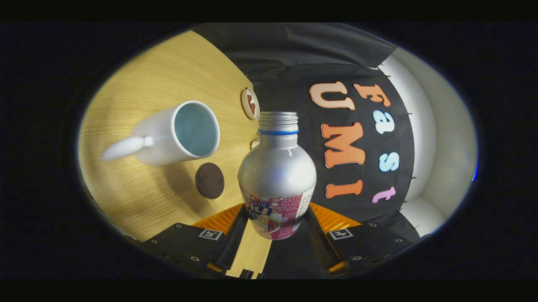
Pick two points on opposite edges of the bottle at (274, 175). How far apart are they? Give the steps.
Actual span: about 5.8 cm
Edge pixels: (239, 185), (314, 164)
Apparent span = sqrt((314 - 239)^2 + (185 - 164)^2) = 78 px
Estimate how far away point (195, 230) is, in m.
0.07
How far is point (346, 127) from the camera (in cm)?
73.8
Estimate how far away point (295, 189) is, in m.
0.10
